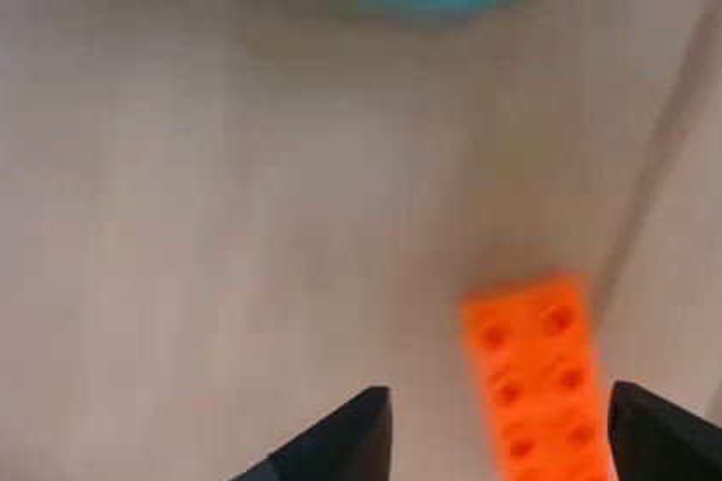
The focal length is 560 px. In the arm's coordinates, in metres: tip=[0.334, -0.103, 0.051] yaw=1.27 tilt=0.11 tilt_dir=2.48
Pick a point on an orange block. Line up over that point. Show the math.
Orange block: at (537, 398)
Spot straight below the gripper: (482, 364)
Gap right in the picture ≈ 0.014 m
Gap up in the picture ≈ -0.008 m
Picture right, in the arm's axes = (cos(yaw), sin(yaw)) = (cos(1.27), sin(1.27)) = (0.296, 0.955)
Picture up, in the arm's axes = (-sin(yaw), cos(yaw)) = (-0.955, 0.296)
Move = gap right × picture right + gap up × picture up = 0.014 × (0.296, 0.955) + (-0.008) × (-0.955, 0.296) = (0.012, 0.011) m
New position = tip + move = (0.334, -0.103) + (0.012, 0.011) = (0.346, -0.092) m
Distance to move = √(0.012² + 0.011²) = 0.016 m
Already lined up (within 0.02 m)? 0.016 < 0.02, so yes
